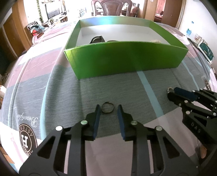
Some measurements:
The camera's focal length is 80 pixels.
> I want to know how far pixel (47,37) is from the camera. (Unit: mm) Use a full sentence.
Pixel (47,37) sits 311 millimeters from the camera.
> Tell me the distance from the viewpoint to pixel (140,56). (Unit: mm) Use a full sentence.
Seen from the camera, pixel (140,56) lies at a depth of 132 millimeters.
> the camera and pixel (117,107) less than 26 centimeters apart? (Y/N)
Y.
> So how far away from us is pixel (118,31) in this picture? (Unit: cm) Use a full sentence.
From where the picture was taken, pixel (118,31) is about 25.7 centimeters away.
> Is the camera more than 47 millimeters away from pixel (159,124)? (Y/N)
Y.
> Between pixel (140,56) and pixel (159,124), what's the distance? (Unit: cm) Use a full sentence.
From pixel (140,56) to pixel (159,124) it is 12.4 centimeters.
